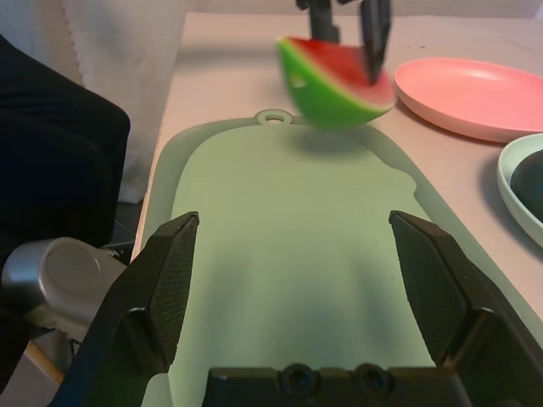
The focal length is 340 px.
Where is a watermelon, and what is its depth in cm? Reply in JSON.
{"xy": [333, 92], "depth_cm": 22.0}
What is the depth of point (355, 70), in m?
0.24
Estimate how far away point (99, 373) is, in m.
0.07
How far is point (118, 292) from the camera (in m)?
0.08
